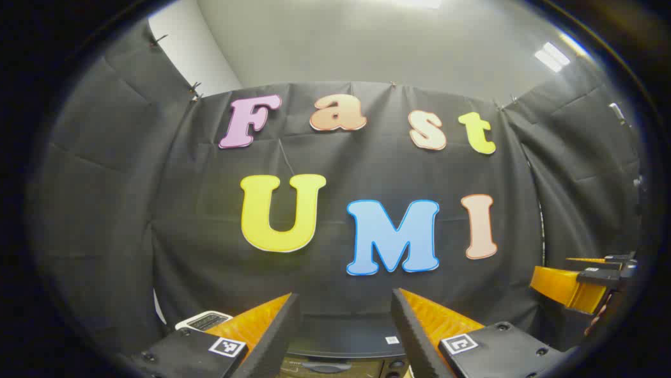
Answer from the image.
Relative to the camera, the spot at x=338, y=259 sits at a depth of twenty-seven inches.
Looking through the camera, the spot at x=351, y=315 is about twenty-five inches away.
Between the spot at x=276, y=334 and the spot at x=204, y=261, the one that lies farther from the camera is the spot at x=204, y=261.
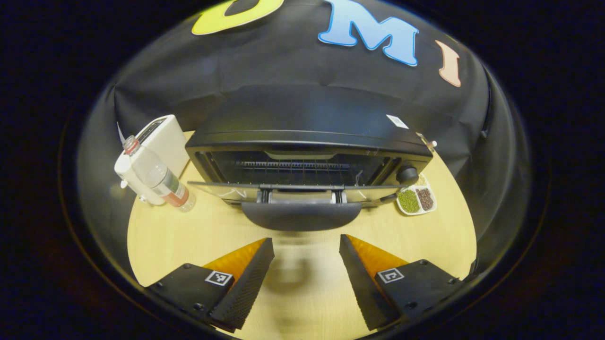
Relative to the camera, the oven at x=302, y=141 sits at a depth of six inches.
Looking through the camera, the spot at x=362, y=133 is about seven inches away.
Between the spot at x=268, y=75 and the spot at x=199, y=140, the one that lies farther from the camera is the spot at x=268, y=75.
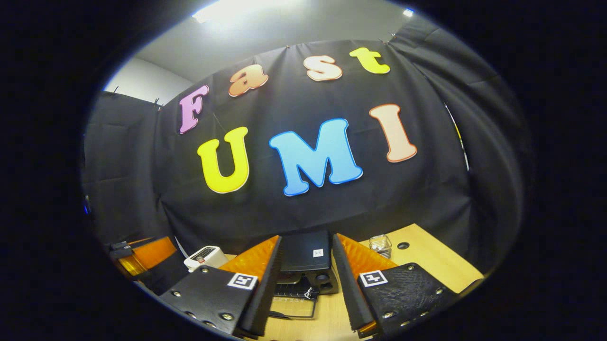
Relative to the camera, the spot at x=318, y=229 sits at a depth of twenty-five inches.
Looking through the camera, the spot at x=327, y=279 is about twelve inches away.
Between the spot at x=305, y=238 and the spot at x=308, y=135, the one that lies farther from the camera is the spot at x=308, y=135.
